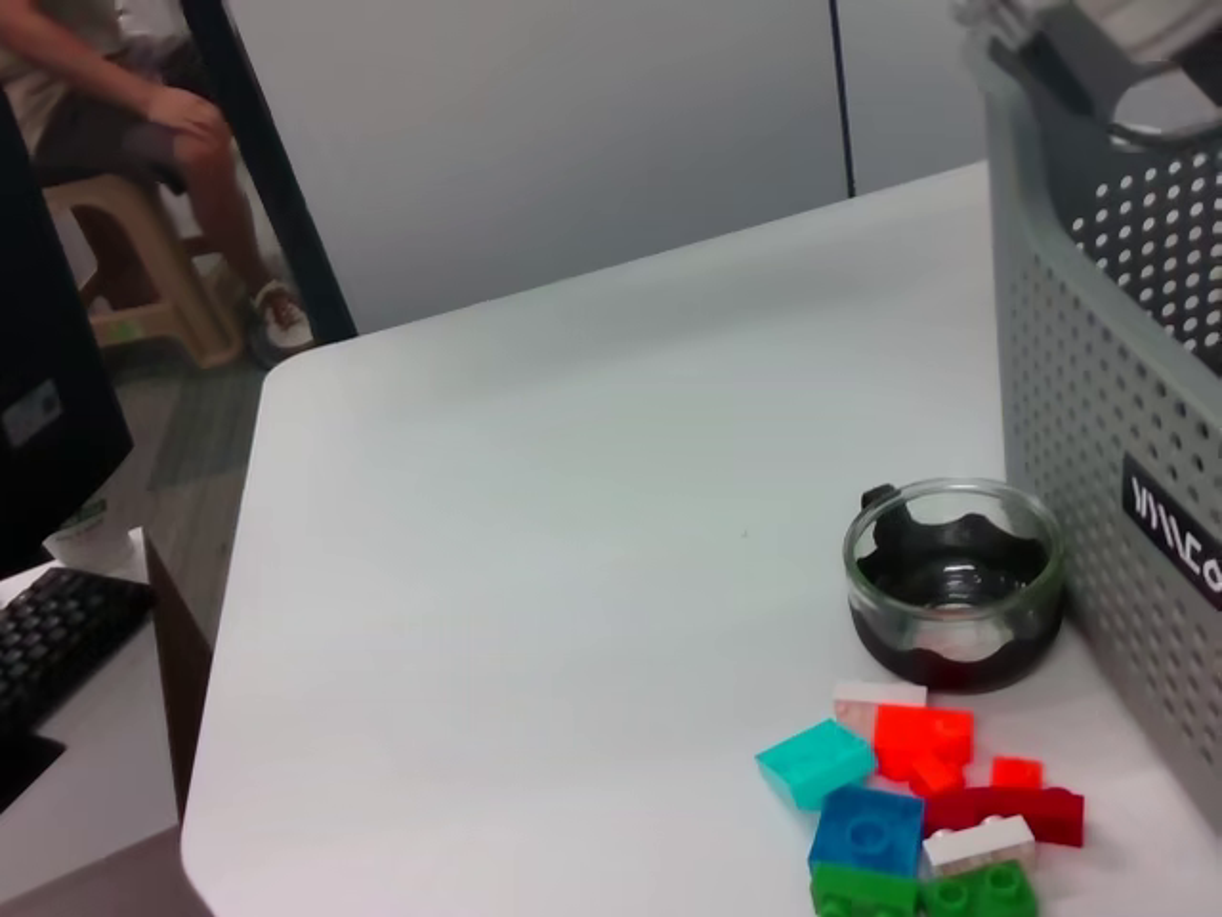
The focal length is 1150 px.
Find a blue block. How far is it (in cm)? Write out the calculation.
Location: (825, 759)
Endpoints: (775, 788), (865, 742)
Size in pixels = √((865 - 775)² + (788 - 742)²) = 101 px
Actual size ≈ 3.4 cm
Distance = focal length × actual size / size in pixels = 1150 × 3.4 / 101 = 38.7 cm
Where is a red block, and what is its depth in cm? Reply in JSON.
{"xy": [1012, 772], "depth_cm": 38.2}
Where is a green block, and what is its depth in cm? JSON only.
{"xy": [837, 883], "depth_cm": 36.0}
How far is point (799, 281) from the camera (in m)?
0.687
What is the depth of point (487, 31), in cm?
76.1
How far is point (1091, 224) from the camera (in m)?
0.450
